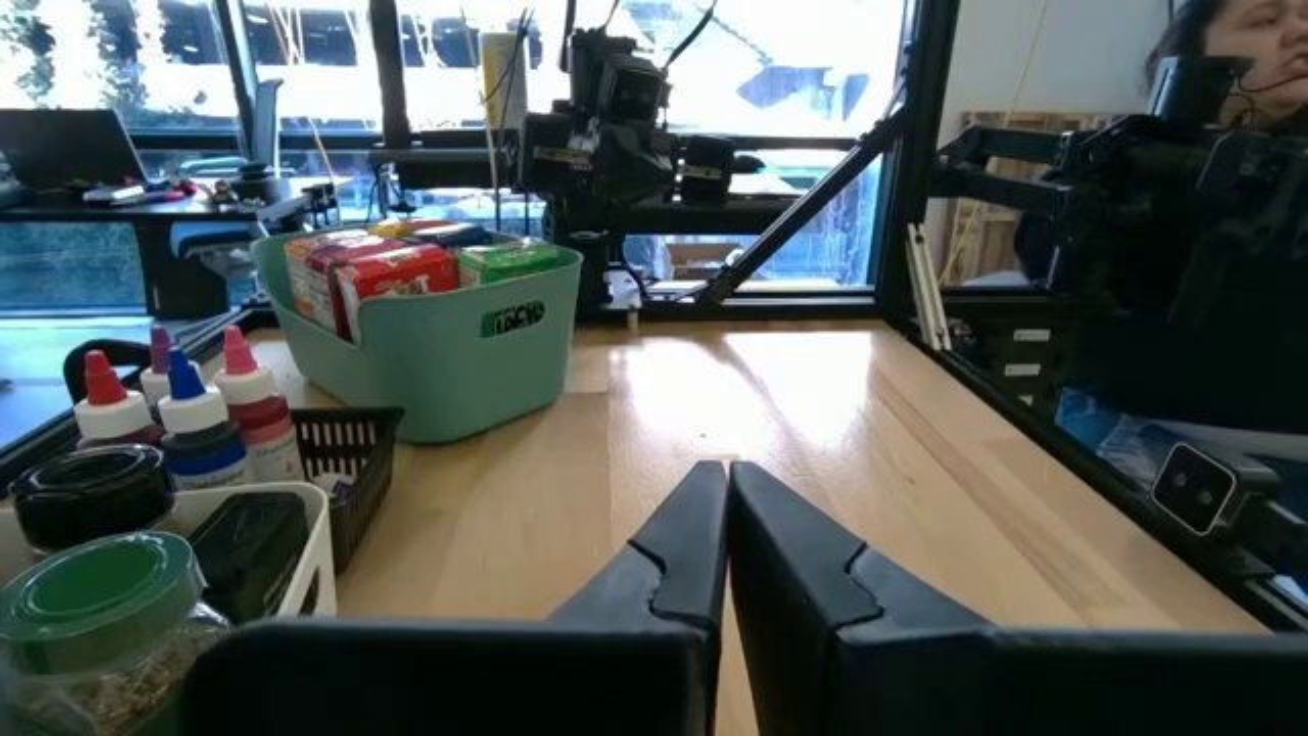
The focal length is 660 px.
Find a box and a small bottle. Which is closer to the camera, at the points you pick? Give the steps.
Box: pixel (405, 272), depth ~ 47.7 cm
Small bottle: pixel (260, 411), depth ~ 36.3 cm
Comparison: 36.3 < 47.7
Closer: small bottle
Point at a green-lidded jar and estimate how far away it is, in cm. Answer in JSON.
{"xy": [111, 624], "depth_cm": 17.4}
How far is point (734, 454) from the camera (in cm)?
47.8
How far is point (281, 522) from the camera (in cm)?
26.0
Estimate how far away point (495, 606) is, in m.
0.33
